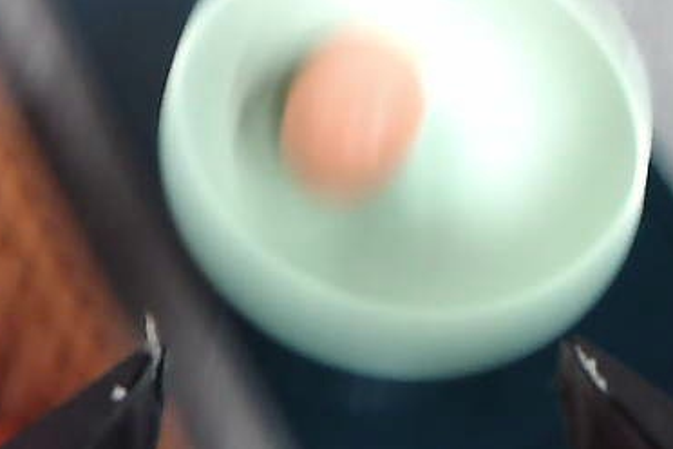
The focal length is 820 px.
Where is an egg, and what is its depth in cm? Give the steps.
Location: (350, 116)
Edges: (313, 190), (388, 40)
Apparent size = √((388 − 313)² + (190 − 40)²) = 168 px
Actual size ≈ 5.4 cm
Distance from the camera = focal length × actual size / apparent size = 820 × 5.4 / 168 = 26.4 cm
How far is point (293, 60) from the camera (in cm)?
26.6
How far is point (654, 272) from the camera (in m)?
0.287
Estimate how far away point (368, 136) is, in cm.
25.3
